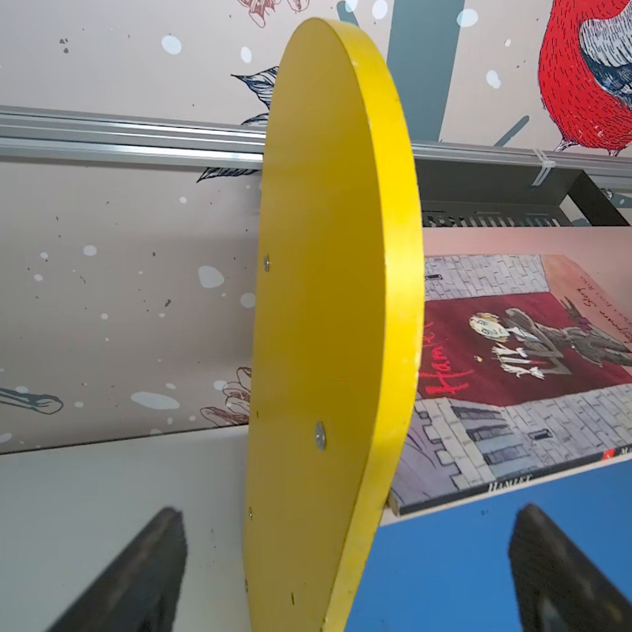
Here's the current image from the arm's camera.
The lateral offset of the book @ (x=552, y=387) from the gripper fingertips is 10 cm right.
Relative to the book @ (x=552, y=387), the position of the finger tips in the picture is lower.
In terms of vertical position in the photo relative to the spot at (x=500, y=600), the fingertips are further up.
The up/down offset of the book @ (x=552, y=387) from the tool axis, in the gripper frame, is 5 cm down.
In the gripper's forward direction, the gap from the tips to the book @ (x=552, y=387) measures 10 cm.
